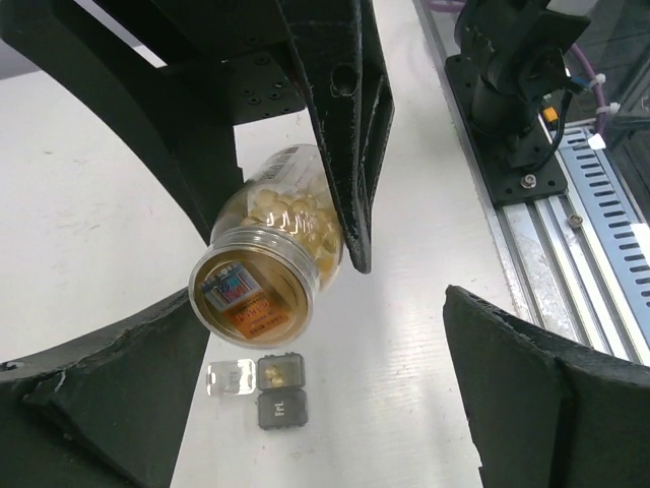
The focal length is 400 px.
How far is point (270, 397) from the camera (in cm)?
32.0
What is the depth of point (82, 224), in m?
0.452
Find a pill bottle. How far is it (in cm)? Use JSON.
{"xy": [274, 253], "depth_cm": 11.9}
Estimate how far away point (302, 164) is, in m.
0.170
